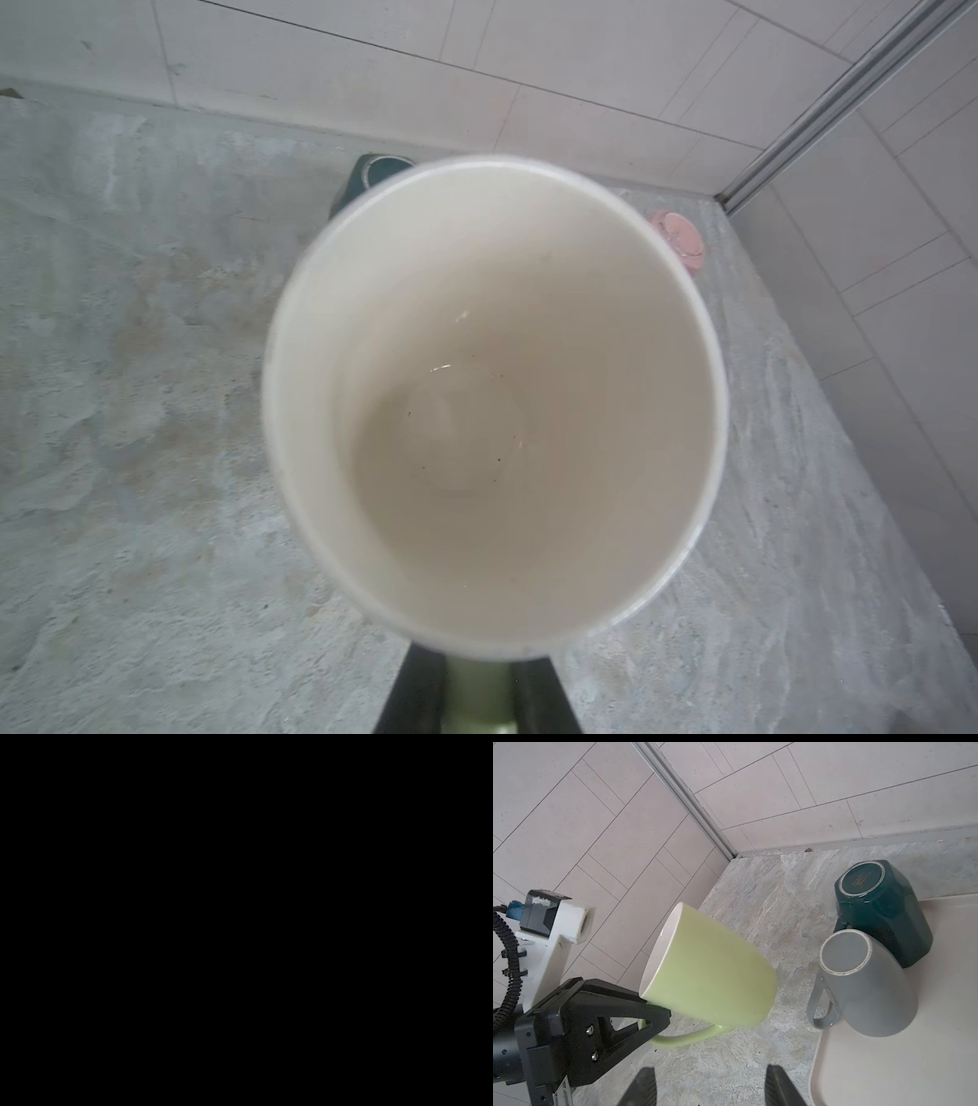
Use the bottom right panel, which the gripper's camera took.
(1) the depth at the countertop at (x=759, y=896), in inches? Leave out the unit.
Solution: 25.9
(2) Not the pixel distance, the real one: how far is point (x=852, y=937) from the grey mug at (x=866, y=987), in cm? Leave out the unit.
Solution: 4.7
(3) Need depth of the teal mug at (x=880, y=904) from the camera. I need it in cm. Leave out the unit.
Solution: 30.9
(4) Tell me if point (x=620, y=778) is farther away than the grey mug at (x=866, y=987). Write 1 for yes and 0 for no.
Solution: 1
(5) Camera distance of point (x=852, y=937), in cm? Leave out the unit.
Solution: 30.2
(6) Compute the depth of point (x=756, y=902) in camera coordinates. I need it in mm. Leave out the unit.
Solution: 651
